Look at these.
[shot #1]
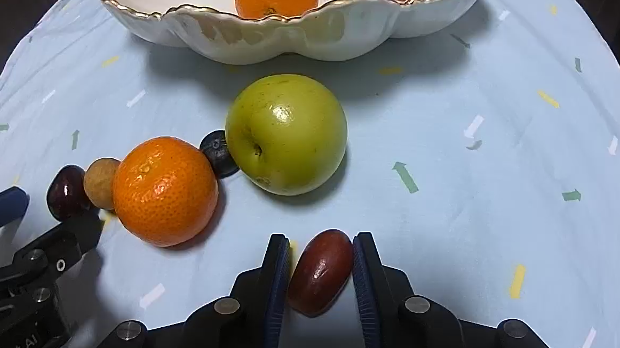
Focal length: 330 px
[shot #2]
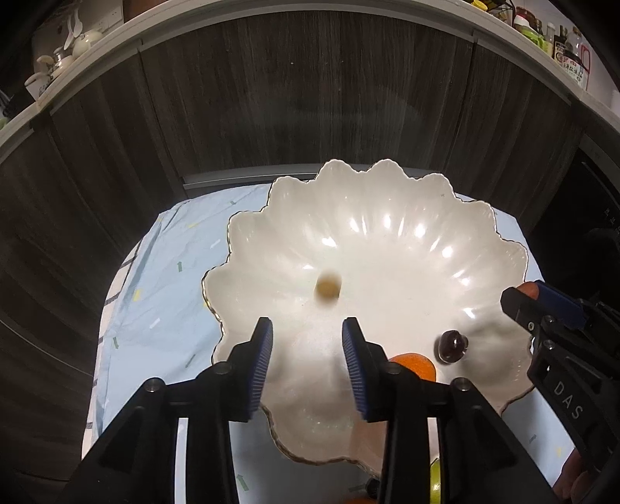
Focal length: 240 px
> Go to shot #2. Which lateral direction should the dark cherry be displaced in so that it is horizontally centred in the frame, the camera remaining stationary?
Left.
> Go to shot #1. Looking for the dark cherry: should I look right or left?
Left.
